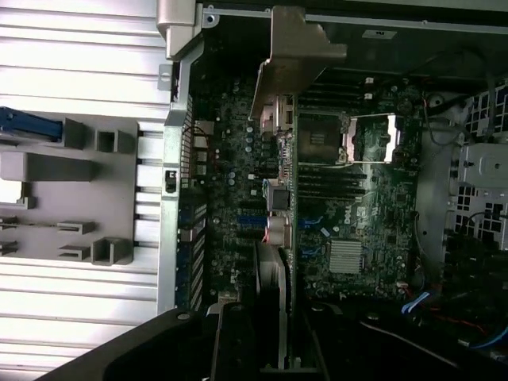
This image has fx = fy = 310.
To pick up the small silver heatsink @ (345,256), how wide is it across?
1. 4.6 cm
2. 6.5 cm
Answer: 1
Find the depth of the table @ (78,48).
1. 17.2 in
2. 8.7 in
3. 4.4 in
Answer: 1
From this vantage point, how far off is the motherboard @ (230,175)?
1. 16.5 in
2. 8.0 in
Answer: 1
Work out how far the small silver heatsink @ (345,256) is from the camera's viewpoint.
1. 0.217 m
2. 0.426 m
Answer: 2
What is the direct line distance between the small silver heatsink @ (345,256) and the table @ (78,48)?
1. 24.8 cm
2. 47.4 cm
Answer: 2
